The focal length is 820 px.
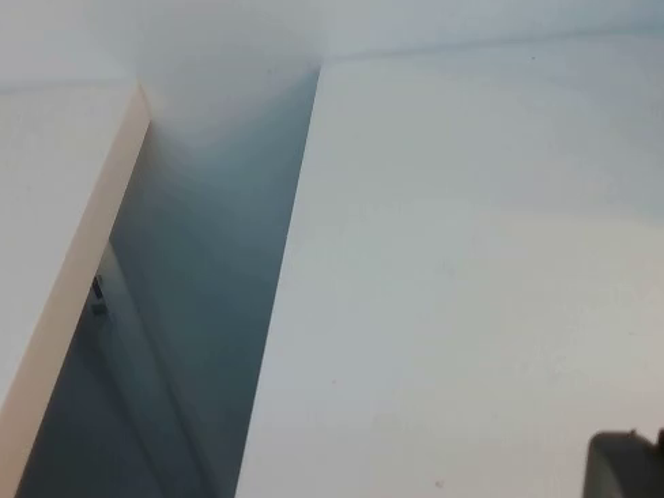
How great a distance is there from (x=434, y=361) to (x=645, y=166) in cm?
18.4

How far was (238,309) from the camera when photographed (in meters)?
0.804

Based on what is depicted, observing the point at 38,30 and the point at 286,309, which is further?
the point at 38,30

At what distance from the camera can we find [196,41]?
620 mm

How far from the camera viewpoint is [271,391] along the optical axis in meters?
0.361

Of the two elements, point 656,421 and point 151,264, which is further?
point 151,264

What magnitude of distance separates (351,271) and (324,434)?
10.7cm

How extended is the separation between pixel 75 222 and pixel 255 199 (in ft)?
0.756

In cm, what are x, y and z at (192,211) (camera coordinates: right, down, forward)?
(-12.3, -3.3, 72.7)

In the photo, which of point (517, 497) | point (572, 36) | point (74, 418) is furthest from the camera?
point (74, 418)

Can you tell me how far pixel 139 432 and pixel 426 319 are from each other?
0.559 m

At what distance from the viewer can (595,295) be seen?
38.2 cm

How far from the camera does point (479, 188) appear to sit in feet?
1.527

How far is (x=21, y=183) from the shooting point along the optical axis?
55.0 cm

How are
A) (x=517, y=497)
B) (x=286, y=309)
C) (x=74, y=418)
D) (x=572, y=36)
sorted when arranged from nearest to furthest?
1. (x=517, y=497)
2. (x=286, y=309)
3. (x=572, y=36)
4. (x=74, y=418)

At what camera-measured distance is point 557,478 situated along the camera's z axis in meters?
0.306

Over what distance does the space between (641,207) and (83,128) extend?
0.385m

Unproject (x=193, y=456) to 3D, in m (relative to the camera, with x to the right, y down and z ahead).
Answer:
(-0.156, 0.235, 0.919)

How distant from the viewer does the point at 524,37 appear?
606 mm

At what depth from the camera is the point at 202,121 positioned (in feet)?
2.188

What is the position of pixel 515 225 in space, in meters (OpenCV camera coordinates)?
(0.096, -0.012, 0.433)

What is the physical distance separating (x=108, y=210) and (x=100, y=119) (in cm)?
8.9

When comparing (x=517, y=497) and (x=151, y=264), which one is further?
(x=151, y=264)
